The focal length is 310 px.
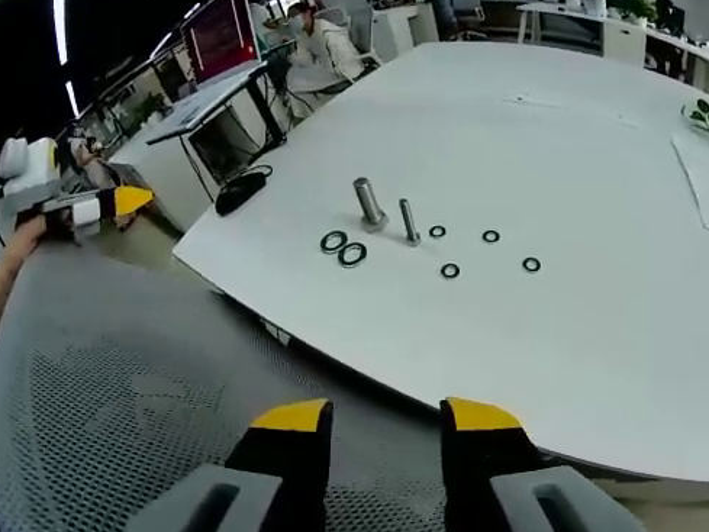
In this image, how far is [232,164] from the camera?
97.83 inches

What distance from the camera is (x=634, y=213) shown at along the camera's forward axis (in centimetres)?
25.8

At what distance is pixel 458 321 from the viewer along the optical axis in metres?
0.267

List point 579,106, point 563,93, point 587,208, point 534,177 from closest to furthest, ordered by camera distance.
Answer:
point 587,208 < point 534,177 < point 579,106 < point 563,93

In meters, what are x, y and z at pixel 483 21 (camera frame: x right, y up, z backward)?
(1.980, 3.951, -3.407)

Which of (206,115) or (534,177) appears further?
(206,115)

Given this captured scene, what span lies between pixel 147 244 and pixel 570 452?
3357 millimetres

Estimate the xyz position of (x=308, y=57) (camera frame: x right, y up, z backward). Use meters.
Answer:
(-0.403, 1.698, -2.062)

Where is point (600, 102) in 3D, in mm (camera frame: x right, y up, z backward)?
(517, 356, -423)

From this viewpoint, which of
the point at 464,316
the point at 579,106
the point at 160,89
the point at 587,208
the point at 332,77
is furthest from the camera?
the point at 160,89

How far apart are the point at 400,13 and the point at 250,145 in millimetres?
2441

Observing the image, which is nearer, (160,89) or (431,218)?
(431,218)

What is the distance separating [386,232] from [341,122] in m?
0.387

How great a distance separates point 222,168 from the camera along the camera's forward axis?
2.458 m

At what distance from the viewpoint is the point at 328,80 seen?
2.087m

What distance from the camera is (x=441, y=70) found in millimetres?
707

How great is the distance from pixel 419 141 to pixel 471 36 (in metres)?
4.779

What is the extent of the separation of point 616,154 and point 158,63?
18.933 ft

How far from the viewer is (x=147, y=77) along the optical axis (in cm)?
341.9

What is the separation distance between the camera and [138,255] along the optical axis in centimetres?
252.4

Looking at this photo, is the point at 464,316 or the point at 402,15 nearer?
the point at 464,316

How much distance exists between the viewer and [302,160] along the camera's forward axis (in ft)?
1.842

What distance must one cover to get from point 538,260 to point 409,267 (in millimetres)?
139
